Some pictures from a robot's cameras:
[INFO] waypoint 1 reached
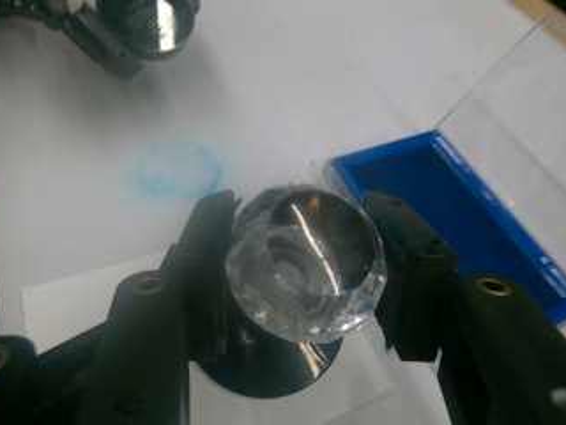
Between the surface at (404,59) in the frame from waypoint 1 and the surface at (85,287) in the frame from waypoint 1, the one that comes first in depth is the surface at (85,287) in the frame from waypoint 1.
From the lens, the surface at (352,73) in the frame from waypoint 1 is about 307 mm away.
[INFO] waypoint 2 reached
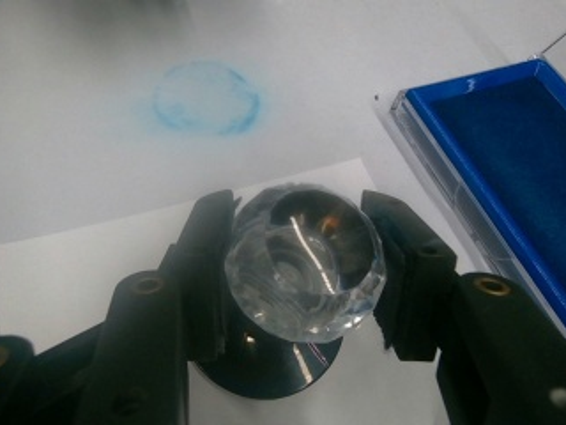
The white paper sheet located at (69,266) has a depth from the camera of 133 mm.
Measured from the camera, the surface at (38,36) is 178 mm away.
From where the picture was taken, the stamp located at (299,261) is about 82 mm away.
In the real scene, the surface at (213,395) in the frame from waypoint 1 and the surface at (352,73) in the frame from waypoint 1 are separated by 252 mm, point to point.
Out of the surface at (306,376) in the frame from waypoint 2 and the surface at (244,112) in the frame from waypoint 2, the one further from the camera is the surface at (244,112) in the frame from waypoint 2.
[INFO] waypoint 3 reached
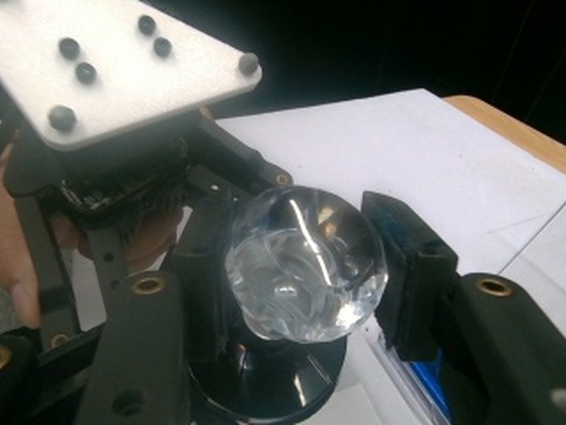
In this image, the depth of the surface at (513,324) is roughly 62 mm.
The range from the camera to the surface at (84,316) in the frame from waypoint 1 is 175 mm.
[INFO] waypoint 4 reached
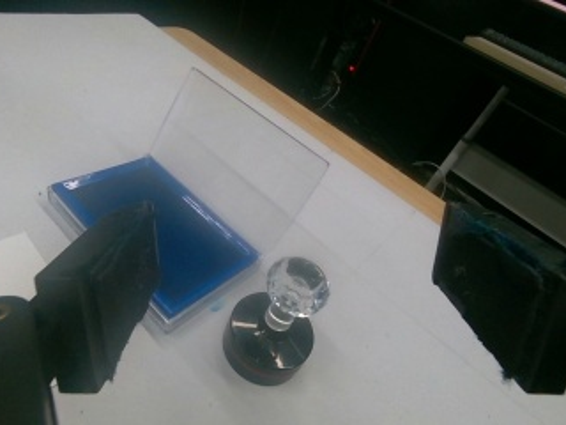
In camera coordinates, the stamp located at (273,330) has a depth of 220 mm.
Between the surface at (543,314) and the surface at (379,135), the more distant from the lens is the surface at (379,135).
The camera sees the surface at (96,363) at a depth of 67 mm.
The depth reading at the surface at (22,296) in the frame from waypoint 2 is 126 mm.
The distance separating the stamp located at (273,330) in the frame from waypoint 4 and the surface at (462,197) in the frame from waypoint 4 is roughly 1698 mm.
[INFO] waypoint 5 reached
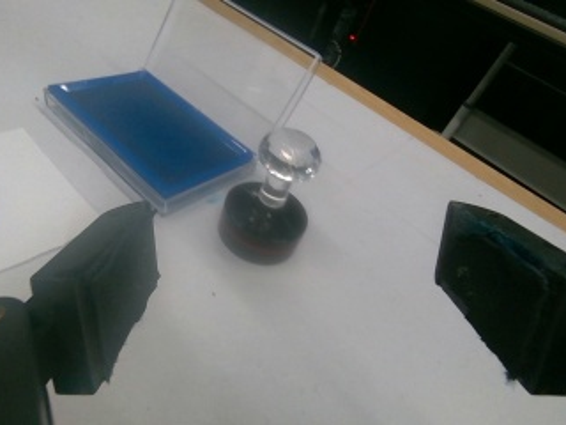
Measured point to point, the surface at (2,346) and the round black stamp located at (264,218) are 173 mm apart.
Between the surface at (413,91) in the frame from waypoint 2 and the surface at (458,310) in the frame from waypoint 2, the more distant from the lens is the surface at (413,91) in the frame from waypoint 2.
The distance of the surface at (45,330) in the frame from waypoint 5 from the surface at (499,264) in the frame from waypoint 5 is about 85 mm.
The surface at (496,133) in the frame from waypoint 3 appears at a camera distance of 491 mm.
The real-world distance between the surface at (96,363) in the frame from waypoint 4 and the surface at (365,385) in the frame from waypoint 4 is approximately 218 mm.
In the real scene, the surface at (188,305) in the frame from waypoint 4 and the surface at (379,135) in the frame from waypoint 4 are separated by 1913 mm, point to point.
